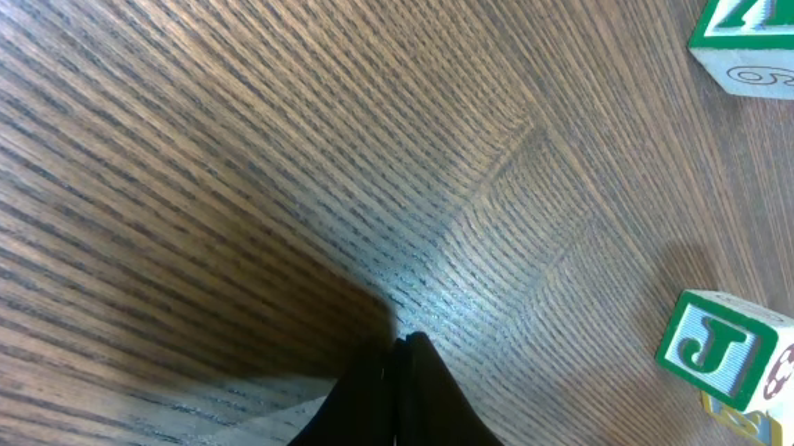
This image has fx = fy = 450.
> Looking at this frame, should the TCP go left to align with the green-J cube at (735, 346)? Yes or no?
no
> Give me the side offset to the pale figure cube at (762, 45), measured from the fingertips. (Unit: cm) Roughly is fine. Use a full sentence.
The side-to-side move that centers the gripper on the pale figure cube at (762, 45) is 9cm right.
> Along the direction of approach, how far does the pale figure cube at (762, 45) lie ahead of the tips, in cm? Roughly is fine. Use a full sentence.
The along-axis distance from the fingertips to the pale figure cube at (762, 45) works out to 4cm.
> distance from camera to the green-J cube at (735, 346), in cm? Roughly is fine. Use a full sentence.
From the viewpoint of this photo, the green-J cube at (735, 346) is 14cm away.
